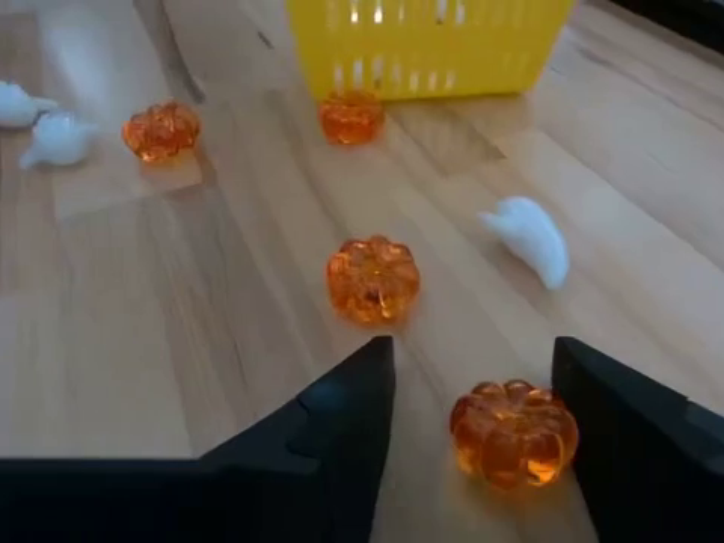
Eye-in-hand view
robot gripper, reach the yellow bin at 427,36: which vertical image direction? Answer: up
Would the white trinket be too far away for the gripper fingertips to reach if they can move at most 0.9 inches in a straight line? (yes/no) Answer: yes
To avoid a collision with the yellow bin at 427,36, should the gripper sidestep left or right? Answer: right
